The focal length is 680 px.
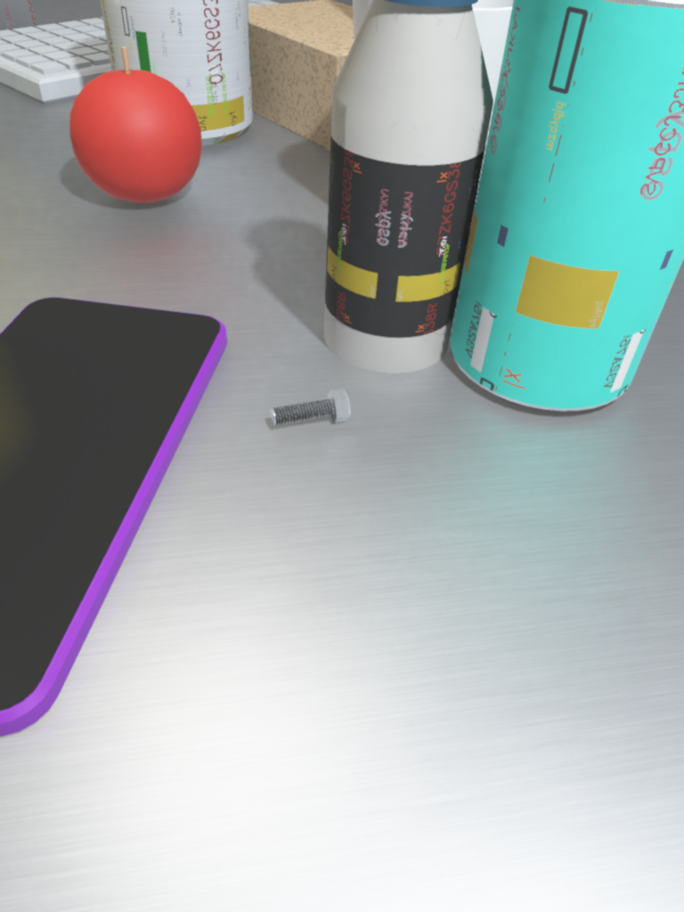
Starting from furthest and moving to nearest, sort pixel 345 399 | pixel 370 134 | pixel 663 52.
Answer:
pixel 345 399 → pixel 370 134 → pixel 663 52

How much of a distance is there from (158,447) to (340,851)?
11.6 centimetres

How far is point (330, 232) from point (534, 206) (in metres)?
0.068

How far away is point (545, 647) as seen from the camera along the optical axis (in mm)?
164

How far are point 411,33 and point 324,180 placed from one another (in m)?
0.198

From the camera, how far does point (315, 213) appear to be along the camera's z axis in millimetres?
339

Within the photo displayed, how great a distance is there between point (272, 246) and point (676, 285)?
182mm

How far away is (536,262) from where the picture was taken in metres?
0.196

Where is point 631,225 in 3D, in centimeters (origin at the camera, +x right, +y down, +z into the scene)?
(7.8, -6.2, 18.2)

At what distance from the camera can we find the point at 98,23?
540 millimetres

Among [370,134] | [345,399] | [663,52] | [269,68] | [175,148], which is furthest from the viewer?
[269,68]

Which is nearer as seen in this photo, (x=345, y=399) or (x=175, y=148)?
(x=345, y=399)

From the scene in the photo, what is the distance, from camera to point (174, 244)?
1.008ft

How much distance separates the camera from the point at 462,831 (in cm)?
13.3

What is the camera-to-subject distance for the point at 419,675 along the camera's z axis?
0.157 metres

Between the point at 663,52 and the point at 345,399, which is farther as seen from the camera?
the point at 345,399

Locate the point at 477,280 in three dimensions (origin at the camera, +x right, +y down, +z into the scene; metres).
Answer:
(0.043, -0.056, 0.217)

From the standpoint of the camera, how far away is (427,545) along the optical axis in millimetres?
186

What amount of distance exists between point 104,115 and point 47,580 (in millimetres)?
225

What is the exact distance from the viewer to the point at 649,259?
0.190 m

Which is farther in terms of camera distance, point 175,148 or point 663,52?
point 175,148

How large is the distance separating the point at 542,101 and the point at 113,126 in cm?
20.2

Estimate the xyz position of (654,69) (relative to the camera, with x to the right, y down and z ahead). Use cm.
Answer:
(7.2, -8.9, 15.6)
